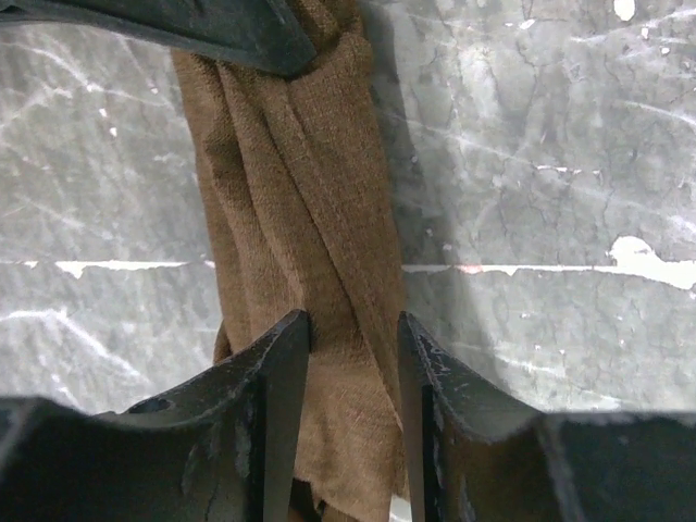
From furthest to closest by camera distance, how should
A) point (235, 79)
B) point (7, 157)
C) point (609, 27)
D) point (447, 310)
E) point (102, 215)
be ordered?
point (7, 157)
point (102, 215)
point (447, 310)
point (235, 79)
point (609, 27)

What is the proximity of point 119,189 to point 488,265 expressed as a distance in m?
0.192

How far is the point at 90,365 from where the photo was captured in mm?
301

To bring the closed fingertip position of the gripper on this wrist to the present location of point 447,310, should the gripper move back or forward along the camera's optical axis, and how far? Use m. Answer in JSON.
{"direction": "forward", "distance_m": 0.041}

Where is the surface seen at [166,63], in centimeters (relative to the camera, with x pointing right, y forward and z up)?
(-8.2, 21.7, 9.0)

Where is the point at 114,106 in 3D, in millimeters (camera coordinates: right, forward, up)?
(-115, 237, 77)

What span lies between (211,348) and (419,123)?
6.27 inches

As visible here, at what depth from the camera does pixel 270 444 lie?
90 millimetres

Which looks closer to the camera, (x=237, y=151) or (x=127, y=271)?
(x=237, y=151)

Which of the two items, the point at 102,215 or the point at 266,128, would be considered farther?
the point at 102,215

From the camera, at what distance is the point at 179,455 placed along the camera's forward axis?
0.050 meters

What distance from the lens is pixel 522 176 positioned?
0.541 feet

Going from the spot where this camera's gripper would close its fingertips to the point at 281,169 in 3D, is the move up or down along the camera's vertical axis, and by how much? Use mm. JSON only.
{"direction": "up", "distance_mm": 51}

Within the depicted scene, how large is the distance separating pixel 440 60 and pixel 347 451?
0.509 ft

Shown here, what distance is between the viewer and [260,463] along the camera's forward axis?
83 mm

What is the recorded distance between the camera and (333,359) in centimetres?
17.6

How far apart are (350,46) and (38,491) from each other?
0.160 meters

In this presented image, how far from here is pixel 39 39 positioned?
0.807 ft

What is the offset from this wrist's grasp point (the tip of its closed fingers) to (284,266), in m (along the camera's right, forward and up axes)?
(-0.024, 0.023, 0.016)

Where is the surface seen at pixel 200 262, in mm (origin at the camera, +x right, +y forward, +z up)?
(-74, 240, -1)

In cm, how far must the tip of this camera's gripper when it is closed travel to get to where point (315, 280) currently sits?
2.6

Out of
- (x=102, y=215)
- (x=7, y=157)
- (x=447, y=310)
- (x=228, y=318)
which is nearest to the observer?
(x=447, y=310)

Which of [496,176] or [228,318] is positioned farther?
[228,318]

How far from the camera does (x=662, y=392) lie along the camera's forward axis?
0.163 m

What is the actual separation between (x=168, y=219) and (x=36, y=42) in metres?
0.114

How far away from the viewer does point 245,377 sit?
90 mm

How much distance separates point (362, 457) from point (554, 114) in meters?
0.147
